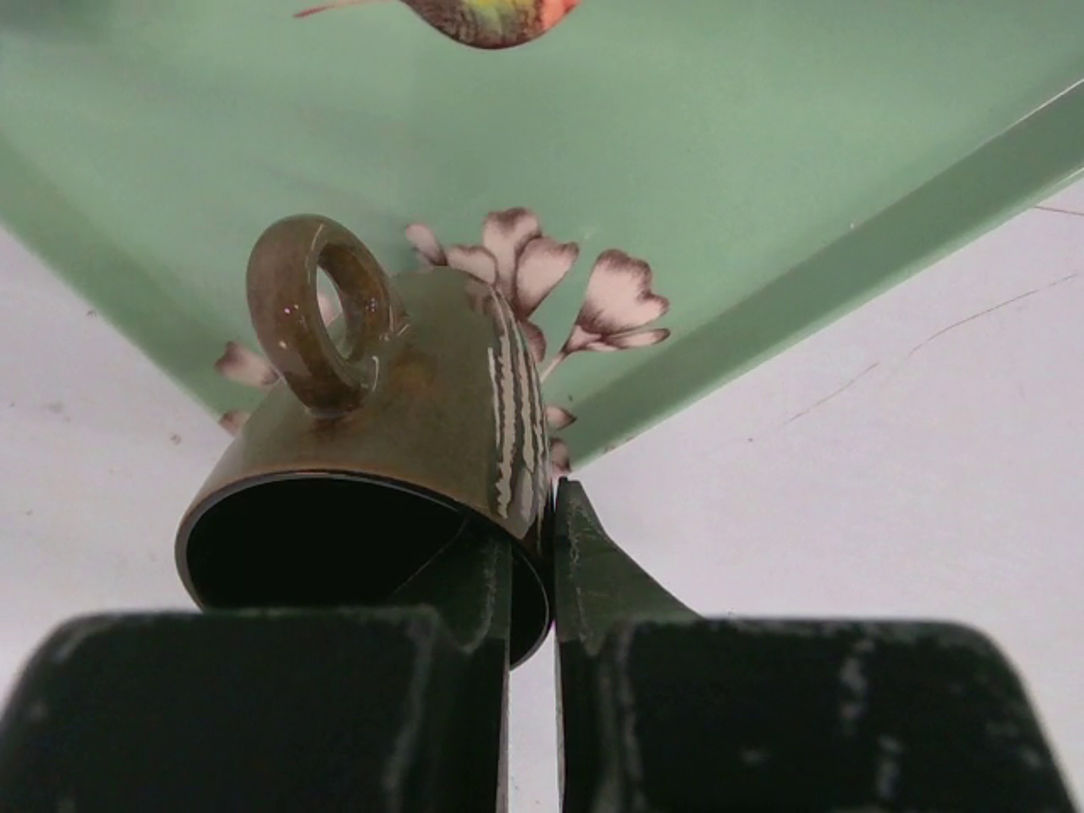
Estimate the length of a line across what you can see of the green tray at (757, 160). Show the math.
Physical size ~ 26.0 cm
Opposite edges: (14, 232), (979, 232)
Apparent size = 979 - 14 = 965 px
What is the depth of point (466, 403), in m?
0.120
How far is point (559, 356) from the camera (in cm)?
19.5
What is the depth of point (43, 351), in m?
0.237
